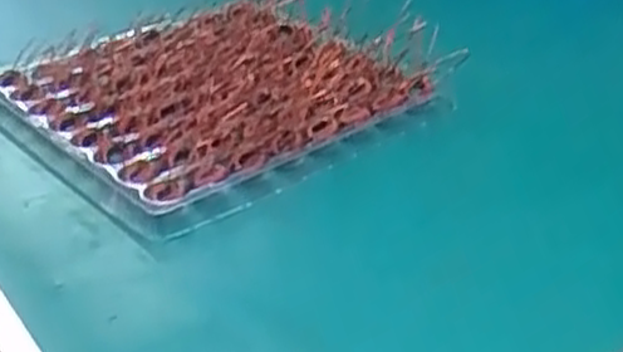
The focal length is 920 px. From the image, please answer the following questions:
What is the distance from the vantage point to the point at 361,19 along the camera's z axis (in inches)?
32.32

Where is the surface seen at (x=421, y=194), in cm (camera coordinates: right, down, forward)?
(8.0, 1.3, 67.1)

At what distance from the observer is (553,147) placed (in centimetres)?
71.8

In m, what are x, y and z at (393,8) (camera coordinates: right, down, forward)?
(0.073, -0.149, 0.819)

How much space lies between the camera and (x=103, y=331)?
0.529 meters

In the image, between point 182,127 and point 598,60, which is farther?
point 598,60

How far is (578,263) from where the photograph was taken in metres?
0.637

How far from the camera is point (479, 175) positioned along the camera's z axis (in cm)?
69.2

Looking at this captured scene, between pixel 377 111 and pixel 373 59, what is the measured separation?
0.229 feet

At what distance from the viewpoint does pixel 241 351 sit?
19.72 inches

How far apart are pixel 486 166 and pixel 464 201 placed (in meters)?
0.046

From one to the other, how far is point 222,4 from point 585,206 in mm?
417

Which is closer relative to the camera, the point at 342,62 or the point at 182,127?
the point at 182,127

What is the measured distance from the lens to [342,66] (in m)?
0.771

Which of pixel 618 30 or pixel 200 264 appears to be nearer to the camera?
pixel 200 264

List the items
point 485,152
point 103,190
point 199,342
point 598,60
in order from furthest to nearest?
point 598,60 > point 485,152 > point 103,190 > point 199,342

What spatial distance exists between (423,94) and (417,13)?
0.323 ft

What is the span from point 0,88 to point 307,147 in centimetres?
27.1

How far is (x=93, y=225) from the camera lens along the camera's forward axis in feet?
1.993

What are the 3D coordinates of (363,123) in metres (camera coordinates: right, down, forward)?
(0.040, -0.040, 0.712)

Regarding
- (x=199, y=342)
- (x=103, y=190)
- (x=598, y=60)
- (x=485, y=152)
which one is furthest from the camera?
(x=598, y=60)

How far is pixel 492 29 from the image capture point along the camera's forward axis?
84.4 centimetres

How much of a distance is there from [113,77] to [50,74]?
0.057m
